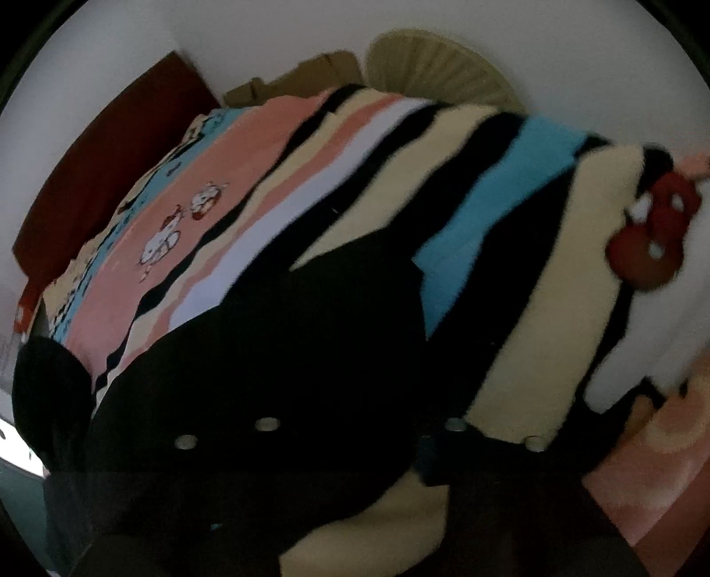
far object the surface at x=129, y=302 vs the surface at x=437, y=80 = The surface at x=129, y=302
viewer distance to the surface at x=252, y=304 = 16cm
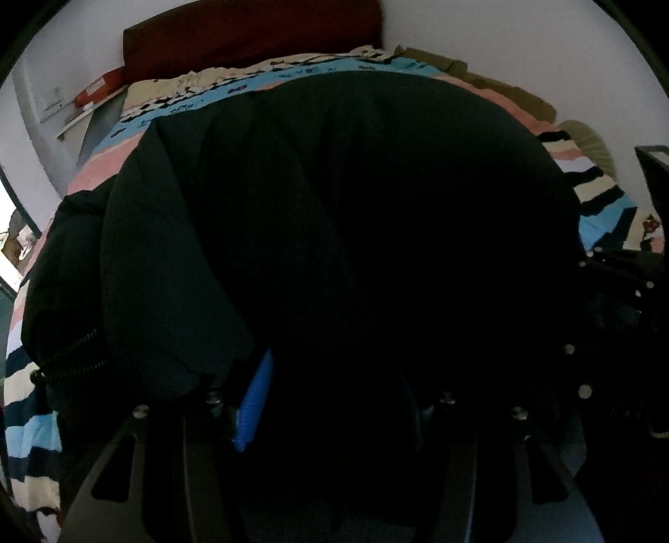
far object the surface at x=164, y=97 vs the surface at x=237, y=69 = The surface at x=237, y=69
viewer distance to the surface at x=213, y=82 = 79cm
